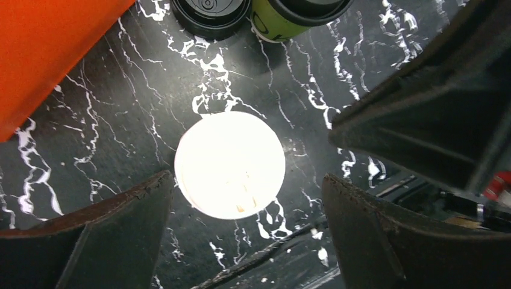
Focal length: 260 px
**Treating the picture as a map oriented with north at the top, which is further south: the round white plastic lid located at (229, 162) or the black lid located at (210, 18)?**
the round white plastic lid

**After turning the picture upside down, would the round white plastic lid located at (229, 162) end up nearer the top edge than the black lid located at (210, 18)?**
yes

